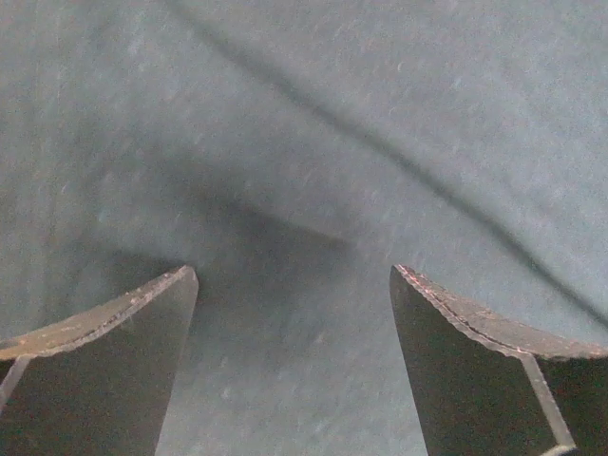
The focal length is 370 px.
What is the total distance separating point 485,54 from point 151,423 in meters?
0.192

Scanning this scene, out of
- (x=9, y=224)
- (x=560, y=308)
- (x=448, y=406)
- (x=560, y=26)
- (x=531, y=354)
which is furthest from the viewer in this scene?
(x=560, y=308)

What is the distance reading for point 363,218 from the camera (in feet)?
0.545

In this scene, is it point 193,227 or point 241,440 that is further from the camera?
point 241,440

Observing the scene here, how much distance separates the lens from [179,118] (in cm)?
13.6

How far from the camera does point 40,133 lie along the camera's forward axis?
0.126 meters

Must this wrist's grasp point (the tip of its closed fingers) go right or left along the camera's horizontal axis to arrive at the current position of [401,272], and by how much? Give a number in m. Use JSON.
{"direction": "right", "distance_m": 0.041}

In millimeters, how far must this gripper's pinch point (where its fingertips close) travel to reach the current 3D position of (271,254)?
15

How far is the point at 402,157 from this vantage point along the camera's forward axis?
16.4 centimetres

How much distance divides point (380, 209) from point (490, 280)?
0.255 ft

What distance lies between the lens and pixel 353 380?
187mm

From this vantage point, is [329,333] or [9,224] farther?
[329,333]

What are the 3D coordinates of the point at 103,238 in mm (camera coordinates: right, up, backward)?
(-77, -2, -140)

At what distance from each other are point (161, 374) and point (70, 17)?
0.392ft

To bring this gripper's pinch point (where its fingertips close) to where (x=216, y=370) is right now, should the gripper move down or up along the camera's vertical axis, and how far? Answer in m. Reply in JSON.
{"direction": "down", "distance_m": 0.045}

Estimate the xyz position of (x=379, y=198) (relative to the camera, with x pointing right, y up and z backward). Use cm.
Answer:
(3.2, 1.6, -16.6)

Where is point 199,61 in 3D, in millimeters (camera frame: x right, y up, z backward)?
(-39, 62, -133)

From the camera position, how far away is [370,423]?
0.644 feet

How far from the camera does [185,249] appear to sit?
0.149m

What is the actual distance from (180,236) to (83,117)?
0.054 metres

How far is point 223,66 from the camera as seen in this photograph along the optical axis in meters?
0.136

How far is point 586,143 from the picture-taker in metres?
0.189

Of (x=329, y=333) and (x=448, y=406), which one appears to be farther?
(x=329, y=333)

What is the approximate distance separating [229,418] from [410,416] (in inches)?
3.90

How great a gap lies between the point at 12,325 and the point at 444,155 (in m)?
0.190

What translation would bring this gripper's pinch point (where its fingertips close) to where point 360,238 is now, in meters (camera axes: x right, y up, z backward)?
(0.030, 0.014, -0.019)

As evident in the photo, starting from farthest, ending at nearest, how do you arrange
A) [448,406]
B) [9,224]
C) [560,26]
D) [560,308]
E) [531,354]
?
[560,308] → [560,26] → [9,224] → [448,406] → [531,354]
